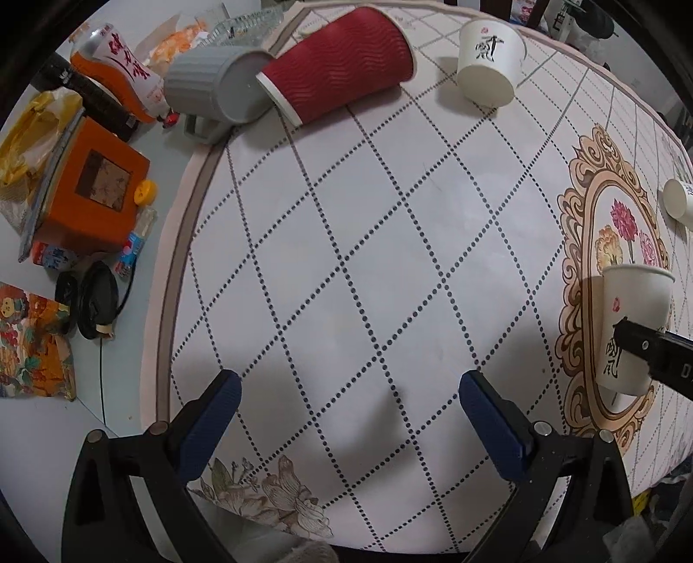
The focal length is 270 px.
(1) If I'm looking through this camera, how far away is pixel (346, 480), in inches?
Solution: Approx. 6.2 in
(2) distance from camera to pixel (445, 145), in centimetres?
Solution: Approx. 17.8 cm
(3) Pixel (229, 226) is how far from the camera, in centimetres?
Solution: Approx. 19.3 cm
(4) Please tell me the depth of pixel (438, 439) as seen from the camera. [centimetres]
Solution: Approx. 15.4 cm
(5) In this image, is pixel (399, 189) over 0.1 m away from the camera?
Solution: Yes
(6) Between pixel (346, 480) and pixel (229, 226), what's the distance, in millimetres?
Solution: Approx. 214 mm
